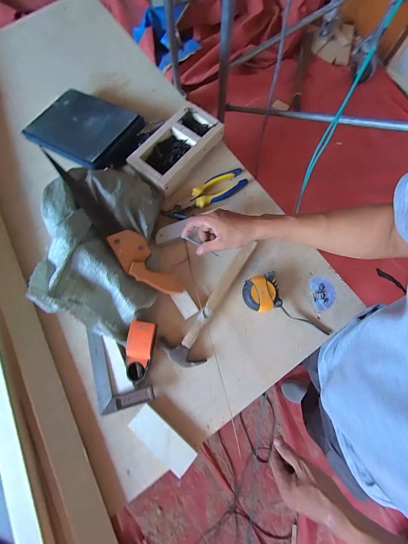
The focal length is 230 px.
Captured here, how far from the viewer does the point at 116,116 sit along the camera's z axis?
534 millimetres

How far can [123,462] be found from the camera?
17.19 inches

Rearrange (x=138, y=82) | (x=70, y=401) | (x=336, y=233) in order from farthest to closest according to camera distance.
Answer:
1. (x=138, y=82)
2. (x=70, y=401)
3. (x=336, y=233)

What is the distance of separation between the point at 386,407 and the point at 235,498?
3.879 feet

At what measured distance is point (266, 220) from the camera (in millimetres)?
392

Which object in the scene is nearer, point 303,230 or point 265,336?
point 303,230

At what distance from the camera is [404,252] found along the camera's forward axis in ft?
1.15

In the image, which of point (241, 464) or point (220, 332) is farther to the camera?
point (241, 464)

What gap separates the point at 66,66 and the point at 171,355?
80.0 centimetres

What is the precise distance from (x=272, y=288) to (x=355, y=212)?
19.2cm

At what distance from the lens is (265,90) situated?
1.52 m

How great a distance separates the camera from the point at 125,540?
1.00 metres

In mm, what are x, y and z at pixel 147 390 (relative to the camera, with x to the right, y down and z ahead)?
(-109, 229, 444)

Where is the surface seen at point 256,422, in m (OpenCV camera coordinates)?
(0.256, 0.738, 1.132)

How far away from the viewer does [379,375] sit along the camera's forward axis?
272 mm

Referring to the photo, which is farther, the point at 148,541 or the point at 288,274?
the point at 148,541

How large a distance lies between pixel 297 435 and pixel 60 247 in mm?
1230

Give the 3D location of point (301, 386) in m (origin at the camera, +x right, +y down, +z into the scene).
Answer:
(0.471, 0.553, 1.113)

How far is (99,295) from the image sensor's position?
17.92 inches

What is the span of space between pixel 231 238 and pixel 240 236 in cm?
1.6

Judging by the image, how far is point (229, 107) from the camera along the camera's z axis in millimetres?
997

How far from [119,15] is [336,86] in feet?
5.28

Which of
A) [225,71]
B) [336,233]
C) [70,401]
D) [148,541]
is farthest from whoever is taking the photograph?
[225,71]
